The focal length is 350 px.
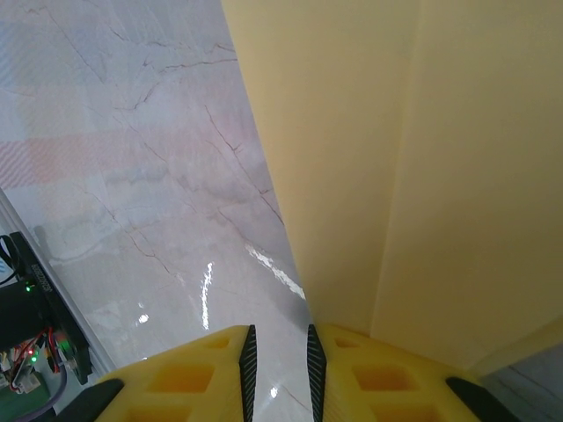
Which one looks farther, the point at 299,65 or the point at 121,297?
the point at 121,297

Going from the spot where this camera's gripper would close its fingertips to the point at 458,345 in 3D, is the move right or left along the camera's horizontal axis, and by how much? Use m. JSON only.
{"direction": "right", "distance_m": 0.033}

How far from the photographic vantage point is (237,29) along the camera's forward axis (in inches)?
3.24

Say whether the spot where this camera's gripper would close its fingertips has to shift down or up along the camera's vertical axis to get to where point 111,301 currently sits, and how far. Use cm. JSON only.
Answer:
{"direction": "down", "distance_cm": 2.2}

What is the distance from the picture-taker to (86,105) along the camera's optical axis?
159 millimetres

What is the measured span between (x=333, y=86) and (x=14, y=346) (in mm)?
435

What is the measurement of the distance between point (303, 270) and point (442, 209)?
40mm

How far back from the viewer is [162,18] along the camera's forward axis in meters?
0.101

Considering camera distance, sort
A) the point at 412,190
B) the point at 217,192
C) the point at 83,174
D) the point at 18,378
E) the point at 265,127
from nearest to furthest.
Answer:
the point at 412,190
the point at 265,127
the point at 217,192
the point at 83,174
the point at 18,378

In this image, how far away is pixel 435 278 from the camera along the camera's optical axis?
6.5 cm

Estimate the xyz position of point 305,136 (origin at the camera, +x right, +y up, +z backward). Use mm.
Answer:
(6, 17, -77)

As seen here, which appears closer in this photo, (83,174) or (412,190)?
(412,190)

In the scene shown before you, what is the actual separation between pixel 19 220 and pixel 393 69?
1.471 feet

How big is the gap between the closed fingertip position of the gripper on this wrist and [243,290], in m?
0.025

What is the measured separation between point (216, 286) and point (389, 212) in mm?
75

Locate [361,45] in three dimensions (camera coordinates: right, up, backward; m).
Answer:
(0.015, 0.030, -0.063)

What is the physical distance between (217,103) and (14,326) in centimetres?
37.1

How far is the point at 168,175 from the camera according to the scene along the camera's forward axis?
0.124 meters

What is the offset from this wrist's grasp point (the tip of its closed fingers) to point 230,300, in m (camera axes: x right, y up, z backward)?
(-0.018, 0.005, -0.027)

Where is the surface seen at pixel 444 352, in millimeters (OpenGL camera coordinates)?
(33, -28, -68)

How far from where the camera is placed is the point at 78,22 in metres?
0.141

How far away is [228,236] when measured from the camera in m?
0.109

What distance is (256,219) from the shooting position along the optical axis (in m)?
0.097

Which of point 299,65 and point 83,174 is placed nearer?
point 299,65

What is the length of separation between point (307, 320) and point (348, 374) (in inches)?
1.22

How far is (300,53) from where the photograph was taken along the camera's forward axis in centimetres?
7.2

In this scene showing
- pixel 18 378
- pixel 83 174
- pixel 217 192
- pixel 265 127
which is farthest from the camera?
pixel 18 378
